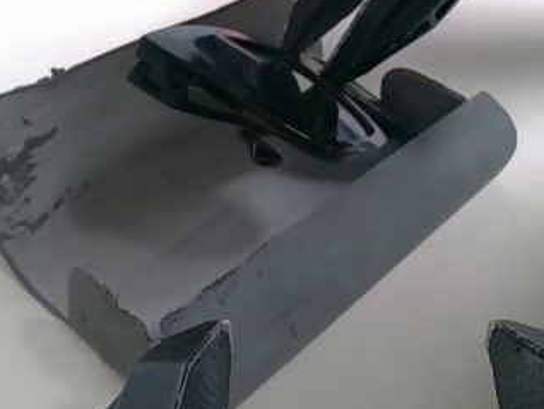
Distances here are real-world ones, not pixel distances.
<question>How far are the point at 149,211 and the point at 209,219 from each other?</question>
<answer>Approximately 1.9cm</answer>
<question>How far are the point at 76,177 and the point at 173,377 from each other?</question>
<answer>Approximately 14.9cm</answer>
<question>How far are the point at 124,218 and the point at 57,122 from each other?</question>
<answer>Approximately 3.5cm</answer>
<question>What distance is the point at 353,317 from the camera at?</question>
<answer>Approximately 19.5cm</answer>
<question>The point at 173,377 and the point at 57,122: which one is nearer to the camera?</question>
<answer>The point at 173,377</answer>
<question>Is it more than 40cm from the camera to the point at 149,211? (yes/no)</question>
<answer>No</answer>
<question>53cm — is the point at 76,177 closer than that to the camera? (yes/no)</question>
<answer>Yes</answer>
